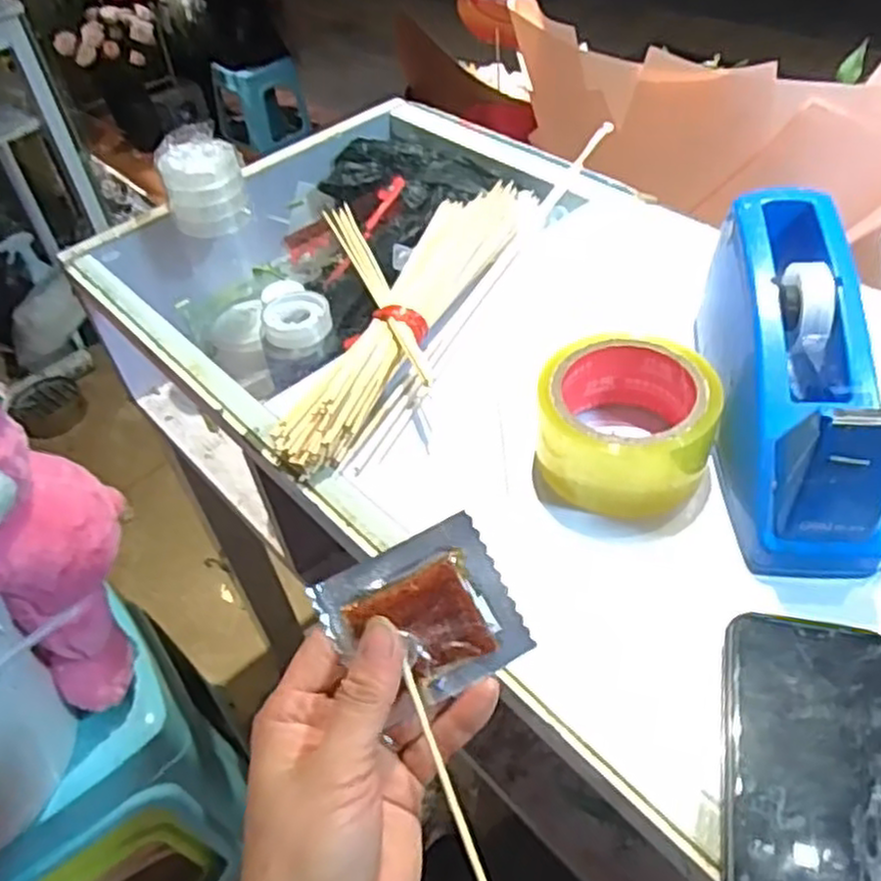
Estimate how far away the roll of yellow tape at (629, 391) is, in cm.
45.0
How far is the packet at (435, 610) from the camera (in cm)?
29.5
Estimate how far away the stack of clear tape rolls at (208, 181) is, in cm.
68.1
